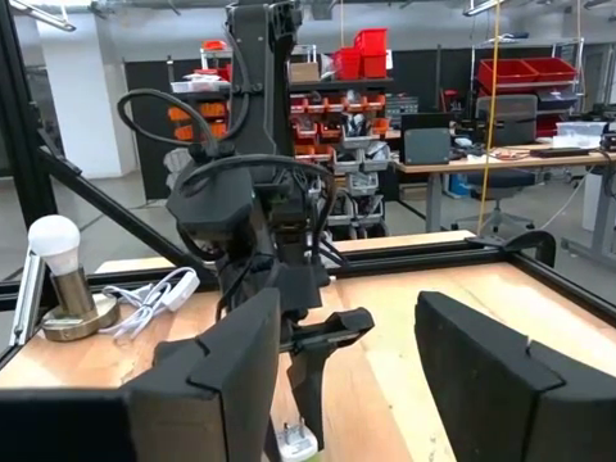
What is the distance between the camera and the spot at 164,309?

1.9 ft from the camera.

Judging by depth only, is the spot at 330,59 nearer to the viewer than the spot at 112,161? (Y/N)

Y

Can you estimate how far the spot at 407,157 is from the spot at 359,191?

Straight line: 1.0 ft.

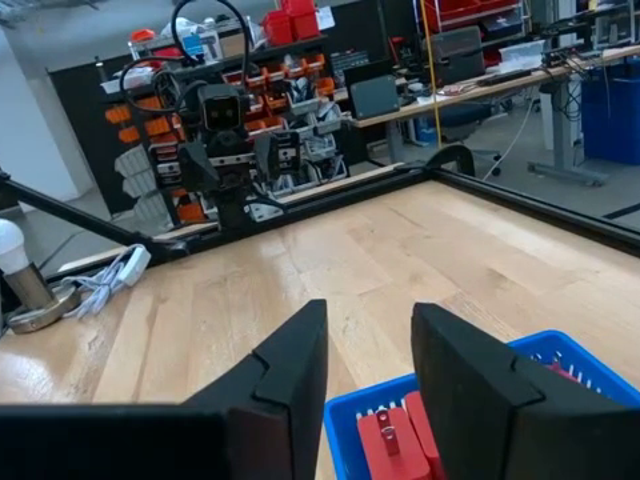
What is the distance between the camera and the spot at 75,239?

12.6 ft from the camera.

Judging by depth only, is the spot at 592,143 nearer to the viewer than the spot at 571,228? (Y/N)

N

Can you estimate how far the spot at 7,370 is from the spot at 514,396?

Straight line: 2.0 ft.

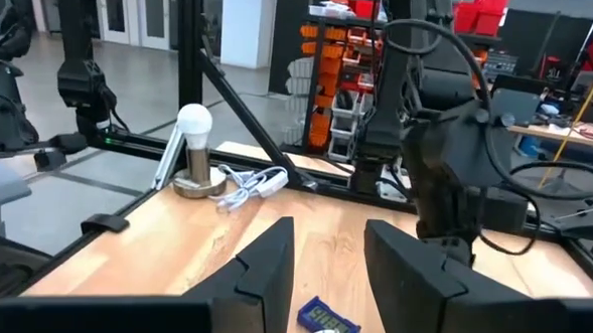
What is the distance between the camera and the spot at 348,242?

1.7 ft from the camera.

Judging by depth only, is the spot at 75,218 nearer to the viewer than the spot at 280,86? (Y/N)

Y

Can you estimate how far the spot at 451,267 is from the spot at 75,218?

Straight line: 7.2 ft.

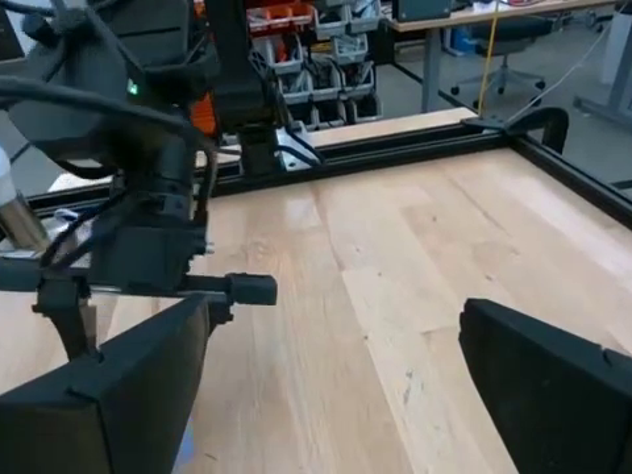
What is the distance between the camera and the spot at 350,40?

6.8 ft from the camera.

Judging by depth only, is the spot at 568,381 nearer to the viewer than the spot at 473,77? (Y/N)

Y

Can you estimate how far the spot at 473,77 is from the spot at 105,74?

Straight line: 12.2 ft.

